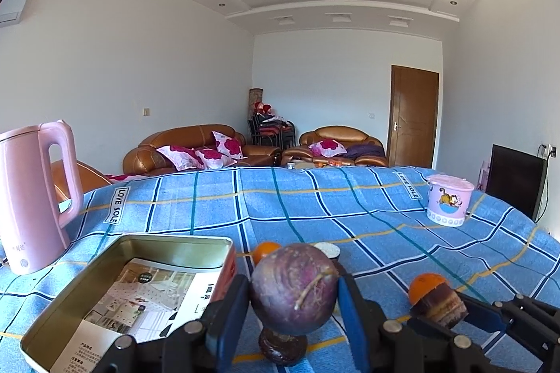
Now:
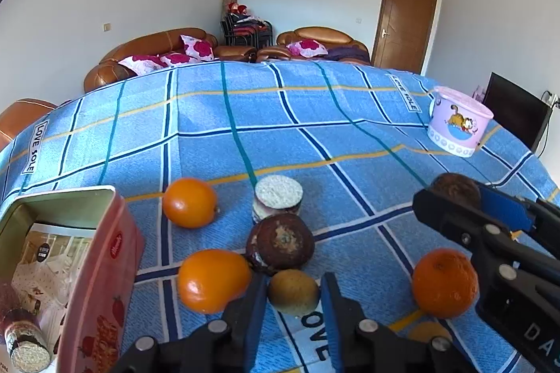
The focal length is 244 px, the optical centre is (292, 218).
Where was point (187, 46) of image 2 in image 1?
[218, 143]
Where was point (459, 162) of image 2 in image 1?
[450, 230]
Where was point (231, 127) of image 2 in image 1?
[286, 216]
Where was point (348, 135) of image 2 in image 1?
[365, 221]
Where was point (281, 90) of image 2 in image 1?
[317, 191]
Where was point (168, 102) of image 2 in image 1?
[235, 195]
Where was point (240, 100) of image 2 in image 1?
[289, 198]
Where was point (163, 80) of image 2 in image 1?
[229, 177]
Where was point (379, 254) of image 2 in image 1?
[387, 285]
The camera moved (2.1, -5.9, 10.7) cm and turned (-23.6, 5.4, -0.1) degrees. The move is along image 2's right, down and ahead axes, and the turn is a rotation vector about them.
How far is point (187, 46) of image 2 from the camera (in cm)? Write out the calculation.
Match in image 1: (218, 143)
Lens distortion: too large to triangulate
Estimated depth ≈ 209.3 cm
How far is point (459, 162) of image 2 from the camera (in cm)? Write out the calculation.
Match in image 1: (450, 230)
Lens distortion: too large to triangulate
Estimated depth ≈ 28.2 cm
